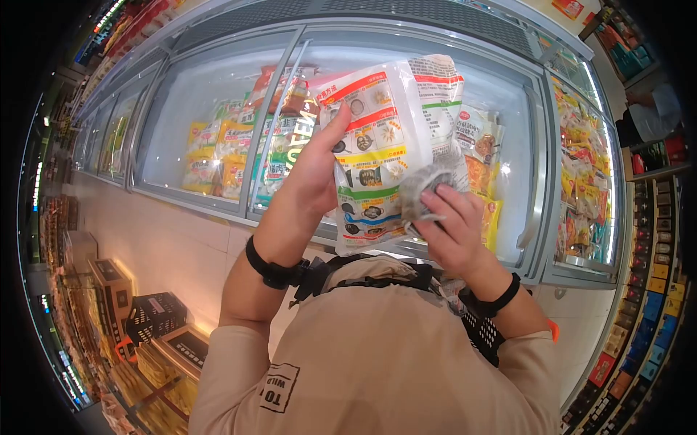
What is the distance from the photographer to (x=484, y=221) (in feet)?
2.323

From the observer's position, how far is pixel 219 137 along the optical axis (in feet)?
2.599

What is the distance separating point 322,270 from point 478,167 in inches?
29.81

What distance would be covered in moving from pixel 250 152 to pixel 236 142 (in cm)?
40.1

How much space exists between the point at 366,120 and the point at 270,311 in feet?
0.942

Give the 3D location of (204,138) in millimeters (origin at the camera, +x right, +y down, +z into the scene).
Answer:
(-683, -384, 774)

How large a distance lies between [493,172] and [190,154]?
1.300 metres

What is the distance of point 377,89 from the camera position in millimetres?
193

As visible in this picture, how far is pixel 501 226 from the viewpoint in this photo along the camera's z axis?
2.151 feet

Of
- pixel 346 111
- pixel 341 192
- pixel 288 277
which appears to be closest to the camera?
pixel 346 111

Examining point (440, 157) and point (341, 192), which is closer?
point (440, 157)

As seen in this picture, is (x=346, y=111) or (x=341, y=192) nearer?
(x=346, y=111)

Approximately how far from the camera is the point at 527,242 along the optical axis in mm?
473

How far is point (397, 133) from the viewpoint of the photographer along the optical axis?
20.1 centimetres

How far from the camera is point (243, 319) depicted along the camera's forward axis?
26.7 cm

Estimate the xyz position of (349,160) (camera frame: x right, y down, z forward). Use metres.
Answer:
(-0.009, -0.067, 0.229)

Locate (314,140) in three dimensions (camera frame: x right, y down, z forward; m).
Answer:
(-0.046, -0.089, 0.224)

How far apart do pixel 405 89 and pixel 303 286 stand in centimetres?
27.7

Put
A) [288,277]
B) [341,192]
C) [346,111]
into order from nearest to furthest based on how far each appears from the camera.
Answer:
1. [346,111]
2. [341,192]
3. [288,277]

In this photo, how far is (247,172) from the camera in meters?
0.533

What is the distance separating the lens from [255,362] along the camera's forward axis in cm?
20.6

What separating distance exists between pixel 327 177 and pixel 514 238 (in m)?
0.601
